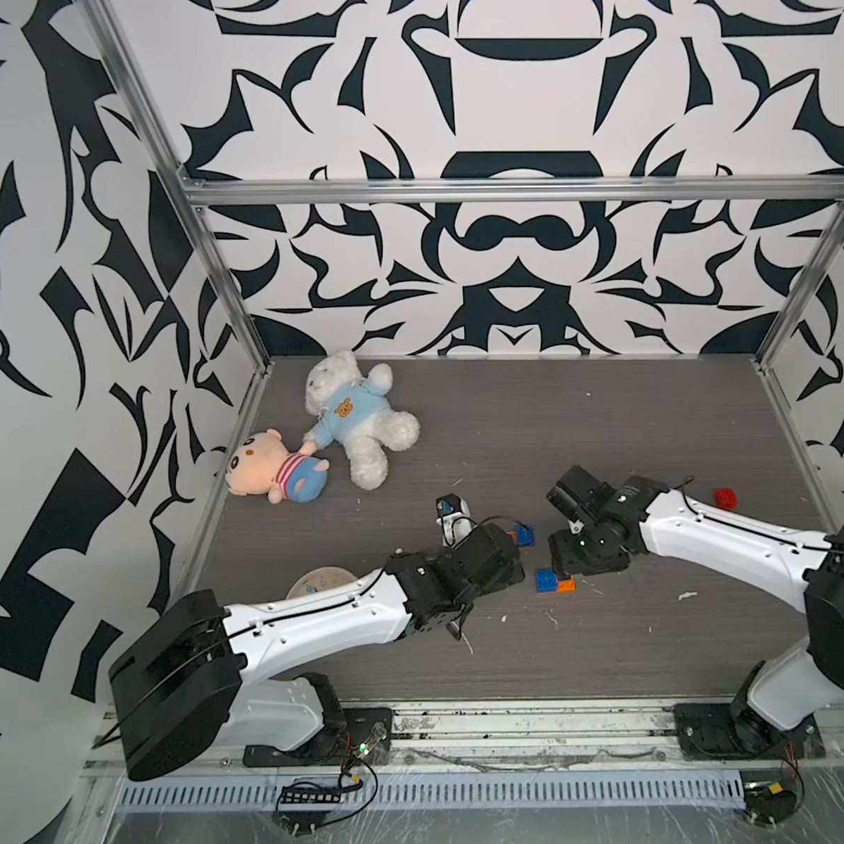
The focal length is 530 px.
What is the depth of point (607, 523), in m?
0.624
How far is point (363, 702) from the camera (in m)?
0.782
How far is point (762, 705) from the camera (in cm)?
63.4
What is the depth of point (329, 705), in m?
0.658
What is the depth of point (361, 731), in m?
0.746
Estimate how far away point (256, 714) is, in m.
0.522
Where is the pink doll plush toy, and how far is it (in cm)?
(301, 477), 93.8 cm
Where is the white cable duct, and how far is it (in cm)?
(558, 793), 71.5 cm
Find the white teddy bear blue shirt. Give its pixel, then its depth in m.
(365, 425), 1.016 m
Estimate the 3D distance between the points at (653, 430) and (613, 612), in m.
0.407
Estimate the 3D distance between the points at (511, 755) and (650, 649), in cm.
26.4
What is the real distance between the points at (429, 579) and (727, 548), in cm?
32.3
